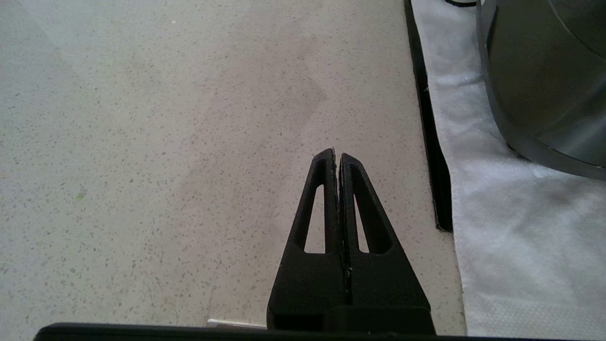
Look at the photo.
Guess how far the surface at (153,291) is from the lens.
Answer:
In camera coordinates, the surface at (153,291) has a depth of 291 mm.
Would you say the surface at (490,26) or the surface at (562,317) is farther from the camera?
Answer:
Checking the surface at (490,26) against the surface at (562,317), the farther from the camera turns out to be the surface at (490,26).
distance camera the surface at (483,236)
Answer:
The camera depth at the surface at (483,236) is 306 mm.
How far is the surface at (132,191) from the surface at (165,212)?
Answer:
The direct distance between the surface at (132,191) and the surface at (165,212) works out to 50 mm.
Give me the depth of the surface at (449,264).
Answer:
The surface at (449,264) lies at roughly 297 mm from the camera.
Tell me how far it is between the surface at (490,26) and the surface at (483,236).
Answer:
Measured point to point, the surface at (490,26) and the surface at (483,236) are 224 mm apart.
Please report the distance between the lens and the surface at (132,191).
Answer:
The z-distance from the camera to the surface at (132,191) is 339 mm.
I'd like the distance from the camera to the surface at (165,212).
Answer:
The surface at (165,212) sits 327 mm from the camera.
